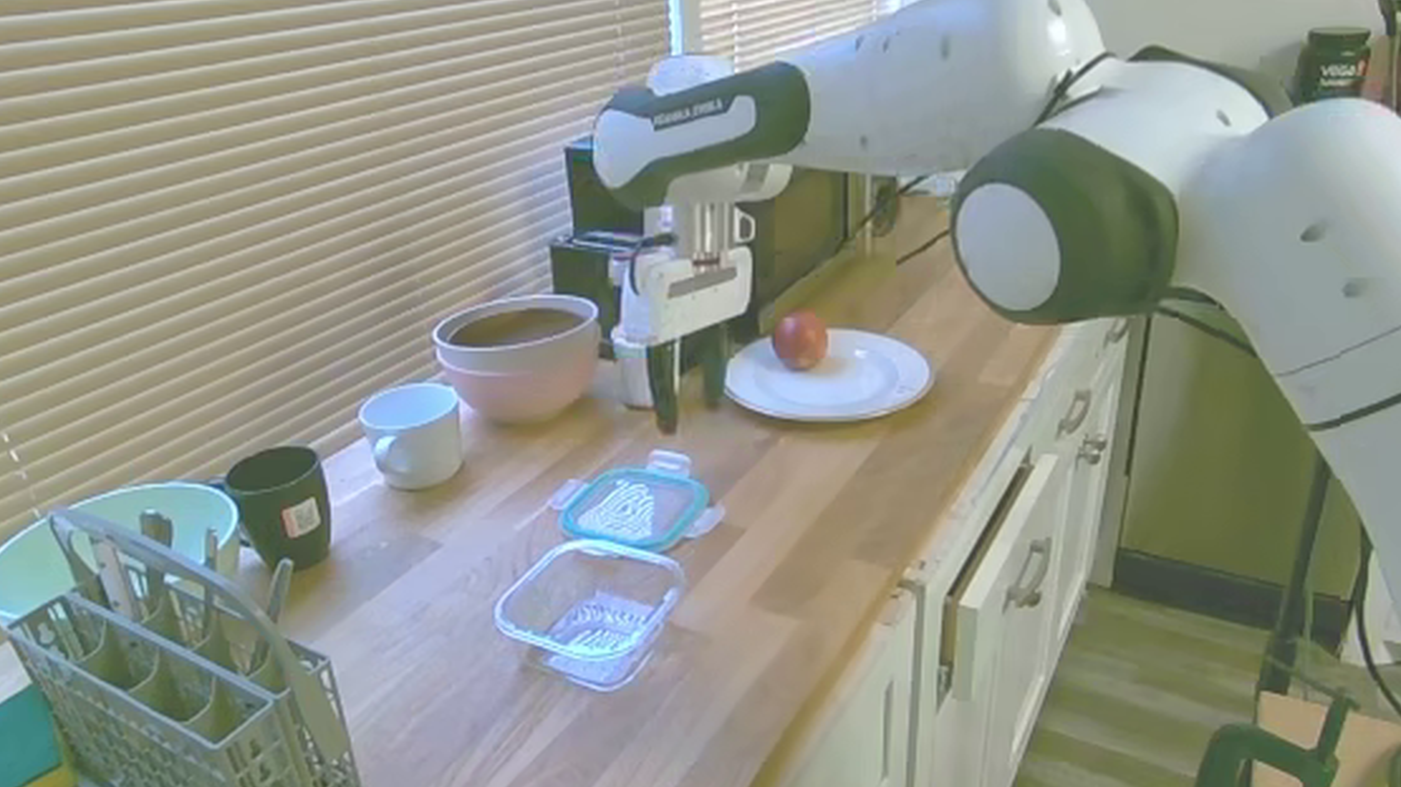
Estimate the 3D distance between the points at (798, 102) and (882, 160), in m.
0.067
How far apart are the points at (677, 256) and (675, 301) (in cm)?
4.2
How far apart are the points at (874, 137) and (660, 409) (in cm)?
40.5
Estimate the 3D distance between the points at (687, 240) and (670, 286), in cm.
4.5
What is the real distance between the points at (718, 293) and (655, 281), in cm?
11.7
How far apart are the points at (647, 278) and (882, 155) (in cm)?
29.6
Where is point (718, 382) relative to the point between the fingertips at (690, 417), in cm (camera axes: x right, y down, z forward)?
2.9, -3.6, 1.9
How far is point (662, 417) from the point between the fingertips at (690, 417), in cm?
5.1
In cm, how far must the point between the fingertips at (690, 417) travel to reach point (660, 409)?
5.5
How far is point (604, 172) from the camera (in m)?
0.815
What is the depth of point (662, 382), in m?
0.959
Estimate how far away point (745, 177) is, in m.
0.836
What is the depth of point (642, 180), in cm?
78.8
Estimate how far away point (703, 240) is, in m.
0.930
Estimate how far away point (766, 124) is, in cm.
67.3
